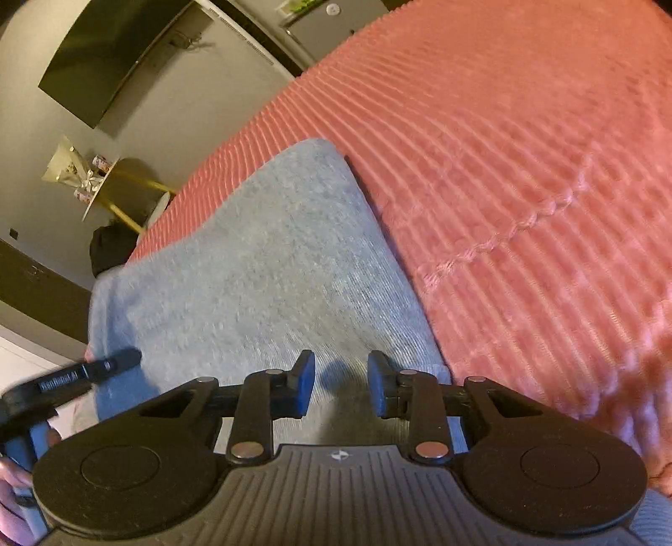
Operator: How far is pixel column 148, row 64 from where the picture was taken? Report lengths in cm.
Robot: 126.1
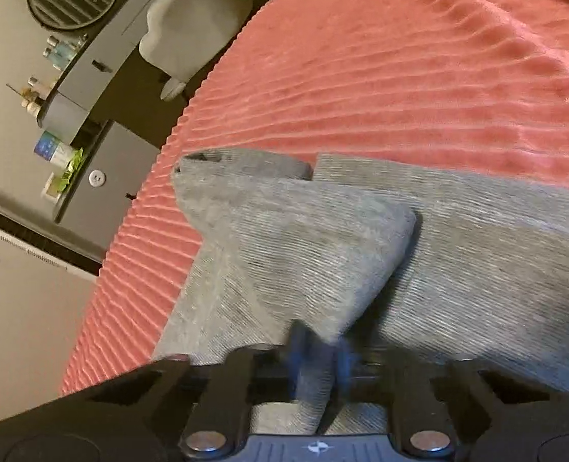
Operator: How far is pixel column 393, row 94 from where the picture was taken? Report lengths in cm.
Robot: 20.0
